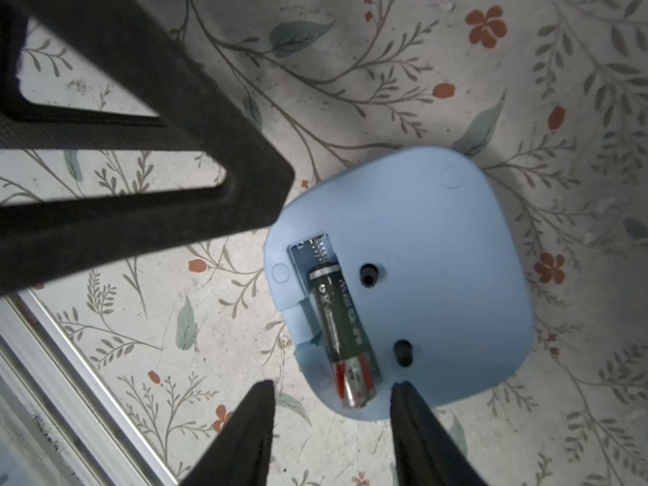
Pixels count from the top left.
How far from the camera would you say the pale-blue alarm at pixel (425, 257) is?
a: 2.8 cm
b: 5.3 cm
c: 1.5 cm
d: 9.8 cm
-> d
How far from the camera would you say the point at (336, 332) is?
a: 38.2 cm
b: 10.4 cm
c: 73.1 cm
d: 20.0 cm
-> b
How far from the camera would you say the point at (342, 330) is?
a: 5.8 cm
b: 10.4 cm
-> b
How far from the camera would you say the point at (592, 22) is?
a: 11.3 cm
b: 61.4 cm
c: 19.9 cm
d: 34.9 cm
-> a
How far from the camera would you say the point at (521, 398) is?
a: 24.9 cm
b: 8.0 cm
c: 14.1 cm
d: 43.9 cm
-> c
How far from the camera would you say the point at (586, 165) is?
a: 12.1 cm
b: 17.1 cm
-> a
